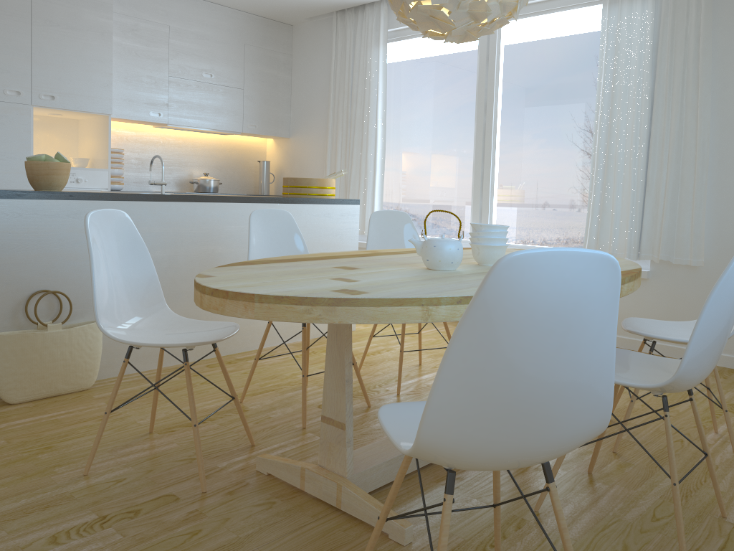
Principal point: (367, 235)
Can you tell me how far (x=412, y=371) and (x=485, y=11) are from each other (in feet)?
6.66

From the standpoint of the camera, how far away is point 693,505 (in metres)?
2.09

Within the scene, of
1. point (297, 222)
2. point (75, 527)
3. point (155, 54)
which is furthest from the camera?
point (155, 54)

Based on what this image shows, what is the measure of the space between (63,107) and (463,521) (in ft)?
13.8

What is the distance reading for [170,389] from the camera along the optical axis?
311 cm

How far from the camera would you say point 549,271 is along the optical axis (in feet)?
3.63

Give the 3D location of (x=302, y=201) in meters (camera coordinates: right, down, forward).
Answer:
(-0.42, -0.22, 4.15)

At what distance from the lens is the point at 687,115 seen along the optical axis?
396cm

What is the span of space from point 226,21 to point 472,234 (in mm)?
4401

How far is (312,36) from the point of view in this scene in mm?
6347

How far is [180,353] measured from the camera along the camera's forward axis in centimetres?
356

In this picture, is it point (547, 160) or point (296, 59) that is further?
point (296, 59)

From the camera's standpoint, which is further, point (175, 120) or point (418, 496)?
point (175, 120)

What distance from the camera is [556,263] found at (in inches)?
43.6

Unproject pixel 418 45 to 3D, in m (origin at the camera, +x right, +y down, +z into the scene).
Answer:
(0.46, -1.66, 5.56)

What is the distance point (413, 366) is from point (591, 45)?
8.65ft

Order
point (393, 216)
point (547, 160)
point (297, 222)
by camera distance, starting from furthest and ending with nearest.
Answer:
point (547, 160) → point (297, 222) → point (393, 216)

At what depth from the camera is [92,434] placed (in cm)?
252

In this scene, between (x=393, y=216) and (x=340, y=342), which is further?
(x=393, y=216)

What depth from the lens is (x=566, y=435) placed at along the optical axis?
49.2 inches

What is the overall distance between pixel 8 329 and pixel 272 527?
1.76m

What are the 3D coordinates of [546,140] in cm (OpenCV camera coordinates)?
(135, -71, 477)

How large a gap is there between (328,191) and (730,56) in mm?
2660
